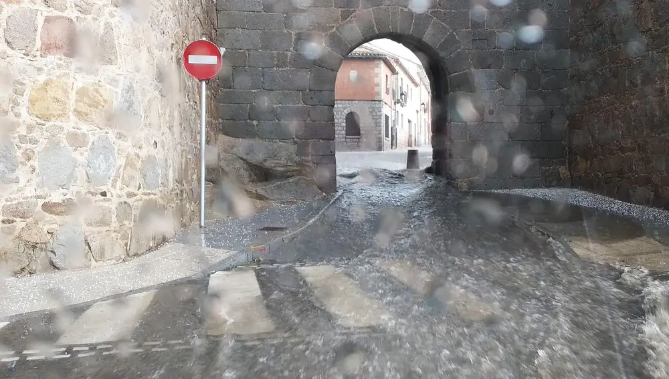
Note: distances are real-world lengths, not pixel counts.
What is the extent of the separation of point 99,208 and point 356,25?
5816 millimetres

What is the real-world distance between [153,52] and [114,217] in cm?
167

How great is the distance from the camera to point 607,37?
7270 millimetres

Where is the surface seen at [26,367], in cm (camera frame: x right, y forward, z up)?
(-136, 215, -79)

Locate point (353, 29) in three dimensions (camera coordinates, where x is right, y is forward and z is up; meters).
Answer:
(0.33, 8.44, 2.77)

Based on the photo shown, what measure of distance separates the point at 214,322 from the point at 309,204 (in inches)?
193

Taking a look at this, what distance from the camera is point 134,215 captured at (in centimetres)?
432

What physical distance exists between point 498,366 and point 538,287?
136 cm

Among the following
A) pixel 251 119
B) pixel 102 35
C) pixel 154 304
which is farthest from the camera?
pixel 251 119

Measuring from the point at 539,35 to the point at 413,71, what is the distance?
35.3 m

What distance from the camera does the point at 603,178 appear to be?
299 inches

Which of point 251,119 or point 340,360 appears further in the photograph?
point 251,119

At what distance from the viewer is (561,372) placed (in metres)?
2.03

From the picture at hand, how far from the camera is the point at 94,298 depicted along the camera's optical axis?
3100 millimetres

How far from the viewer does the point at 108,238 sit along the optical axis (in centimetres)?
404

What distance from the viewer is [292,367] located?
2.10 m

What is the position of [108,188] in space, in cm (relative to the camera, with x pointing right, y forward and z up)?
(-190, 408, 1)

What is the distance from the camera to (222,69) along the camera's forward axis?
825 centimetres

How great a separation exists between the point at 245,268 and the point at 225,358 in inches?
70.7

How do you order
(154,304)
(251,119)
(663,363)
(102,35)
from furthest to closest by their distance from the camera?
(251,119) > (102,35) > (154,304) > (663,363)

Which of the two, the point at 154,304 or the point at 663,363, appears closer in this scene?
the point at 663,363

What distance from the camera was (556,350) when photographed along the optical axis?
2248mm

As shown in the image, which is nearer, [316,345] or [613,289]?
[316,345]
